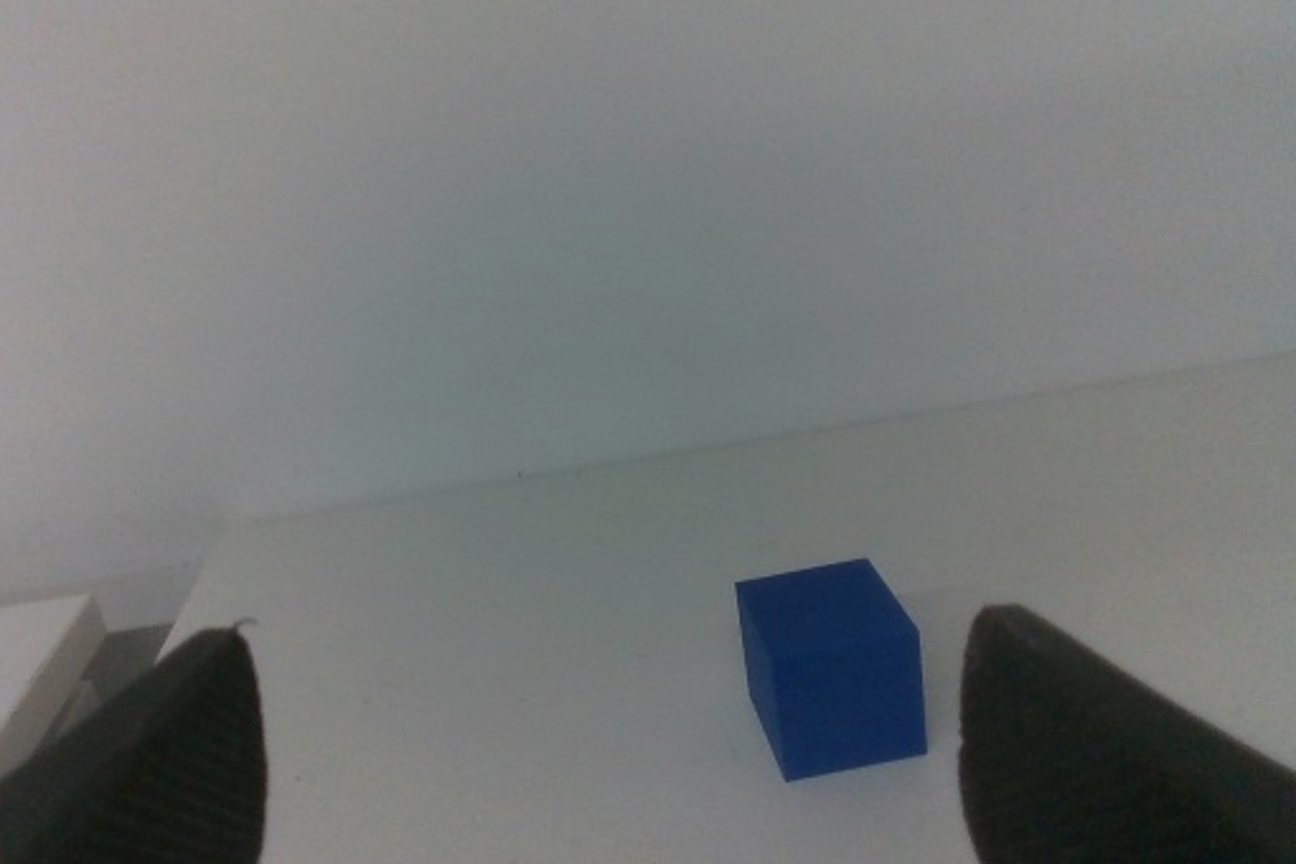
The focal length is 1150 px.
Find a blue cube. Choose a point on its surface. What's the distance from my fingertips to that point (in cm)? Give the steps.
Where the fingertips would meet: pixel (612, 706), depth ≈ 11.9 cm
Blue cube: pixel (834, 669), depth ≈ 37.4 cm
Forward = object depth − fingertip depth = 37.4 − 11.9 = 25.5 cm
Right of the fingertips ≈ 8.1 cm
Down from the fingertips ≈ 5.4 cm
Distance = √(forward² + right² + down²) = √(25.5² + 8.1² + 5.4²) = 27.3 cm
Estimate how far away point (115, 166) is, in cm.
58.2
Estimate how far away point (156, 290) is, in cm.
60.7
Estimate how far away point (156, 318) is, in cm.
61.3
